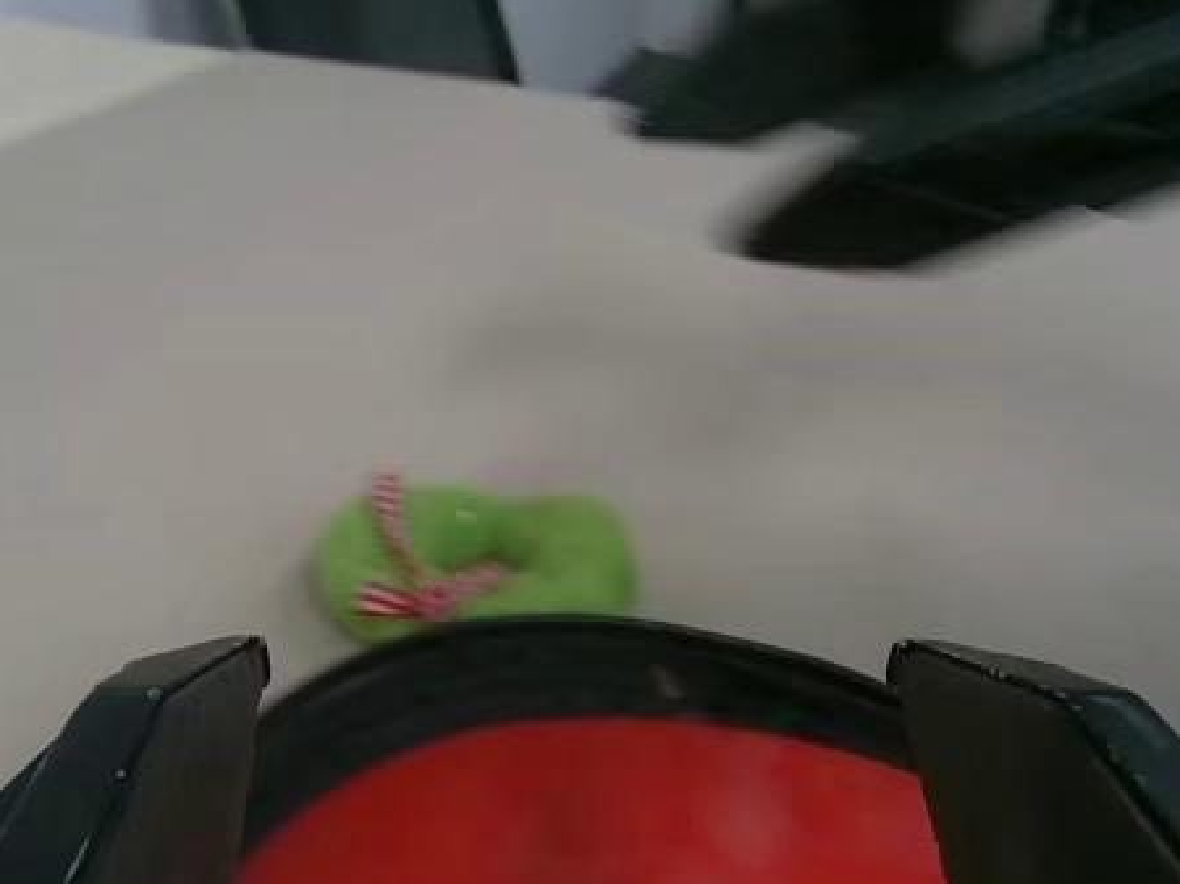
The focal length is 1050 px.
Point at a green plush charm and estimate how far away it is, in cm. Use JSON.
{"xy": [426, 554], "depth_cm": 24.6}
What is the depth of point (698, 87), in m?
0.207
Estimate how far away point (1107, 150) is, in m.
0.135
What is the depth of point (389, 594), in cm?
23.5
